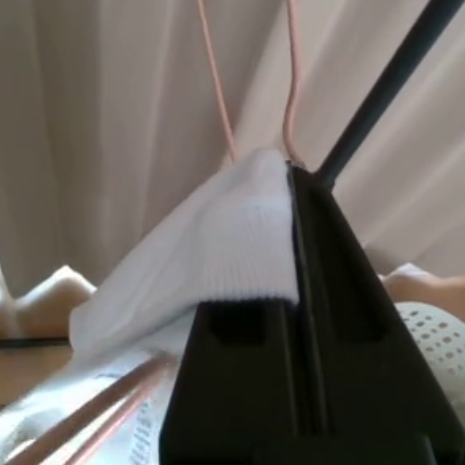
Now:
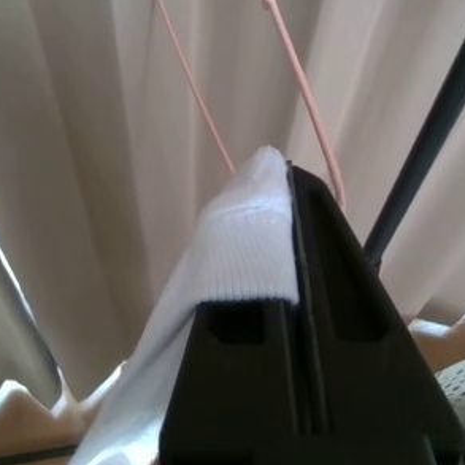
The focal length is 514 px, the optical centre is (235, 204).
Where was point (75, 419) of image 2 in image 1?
[9, 315]
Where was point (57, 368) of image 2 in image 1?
out of view
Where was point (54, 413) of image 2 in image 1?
out of view
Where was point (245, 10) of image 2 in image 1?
out of view
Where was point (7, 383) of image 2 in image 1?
out of view
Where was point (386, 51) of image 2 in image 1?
out of view
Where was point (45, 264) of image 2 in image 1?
out of view
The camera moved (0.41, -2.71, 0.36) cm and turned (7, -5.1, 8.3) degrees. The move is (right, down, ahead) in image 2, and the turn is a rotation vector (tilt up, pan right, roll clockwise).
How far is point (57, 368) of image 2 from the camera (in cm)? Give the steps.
Match in image 1: out of view, so can't triangulate
Depth ≈ 107.7 cm
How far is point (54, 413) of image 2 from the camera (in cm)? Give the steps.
Match in image 1: out of view, so can't triangulate
Depth ≈ 116.1 cm
